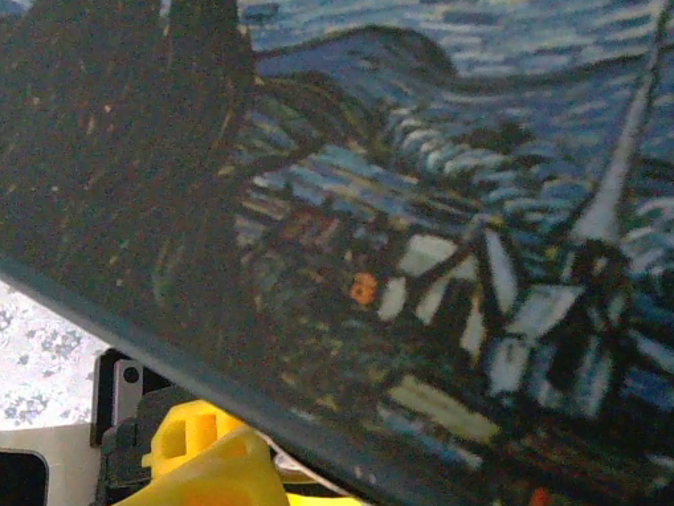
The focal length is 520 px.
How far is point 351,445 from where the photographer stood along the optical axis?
6.6 cm

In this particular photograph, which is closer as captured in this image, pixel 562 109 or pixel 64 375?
pixel 562 109

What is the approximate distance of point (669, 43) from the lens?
0.065 m

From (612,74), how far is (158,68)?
0.067 metres

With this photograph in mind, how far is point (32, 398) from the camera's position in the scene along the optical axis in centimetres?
61.4

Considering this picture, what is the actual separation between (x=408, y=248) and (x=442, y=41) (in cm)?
3.0

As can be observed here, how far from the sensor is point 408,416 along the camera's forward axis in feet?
0.211

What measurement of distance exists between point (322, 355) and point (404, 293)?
1.4cm

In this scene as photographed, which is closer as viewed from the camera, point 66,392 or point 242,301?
point 242,301

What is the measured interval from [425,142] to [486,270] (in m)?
0.020

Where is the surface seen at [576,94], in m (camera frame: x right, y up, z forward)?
(0.031, 0.021, 0.067)

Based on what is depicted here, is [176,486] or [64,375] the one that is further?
[64,375]

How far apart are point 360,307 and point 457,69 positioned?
36 mm

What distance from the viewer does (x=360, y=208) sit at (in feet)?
0.237

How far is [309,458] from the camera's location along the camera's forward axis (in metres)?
0.067

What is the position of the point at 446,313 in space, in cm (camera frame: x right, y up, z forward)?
(1.4, -0.8, 6.6)

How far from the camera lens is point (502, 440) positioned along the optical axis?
0.060m

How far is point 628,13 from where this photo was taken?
2.67 inches

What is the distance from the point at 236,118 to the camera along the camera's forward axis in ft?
0.258

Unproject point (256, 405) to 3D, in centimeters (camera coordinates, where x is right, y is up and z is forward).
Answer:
(-1.1, -2.1, 7.0)
